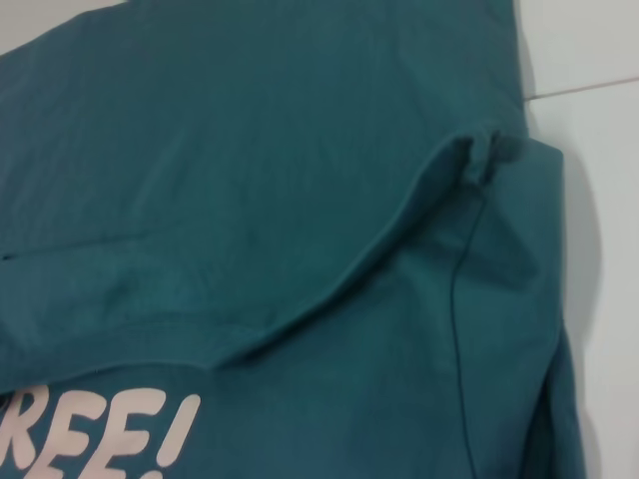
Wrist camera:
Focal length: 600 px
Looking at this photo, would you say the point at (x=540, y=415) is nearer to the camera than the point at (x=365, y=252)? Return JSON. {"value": true}
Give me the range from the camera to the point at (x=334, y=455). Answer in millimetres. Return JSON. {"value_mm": 255}
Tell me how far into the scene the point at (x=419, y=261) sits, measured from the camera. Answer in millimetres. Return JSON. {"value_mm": 283}
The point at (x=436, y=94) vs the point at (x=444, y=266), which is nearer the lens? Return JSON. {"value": "point at (x=444, y=266)"}
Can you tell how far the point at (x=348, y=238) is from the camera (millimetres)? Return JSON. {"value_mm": 308}
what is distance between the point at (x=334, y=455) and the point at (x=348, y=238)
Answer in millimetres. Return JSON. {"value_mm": 106}
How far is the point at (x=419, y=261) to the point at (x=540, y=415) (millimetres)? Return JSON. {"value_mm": 84}
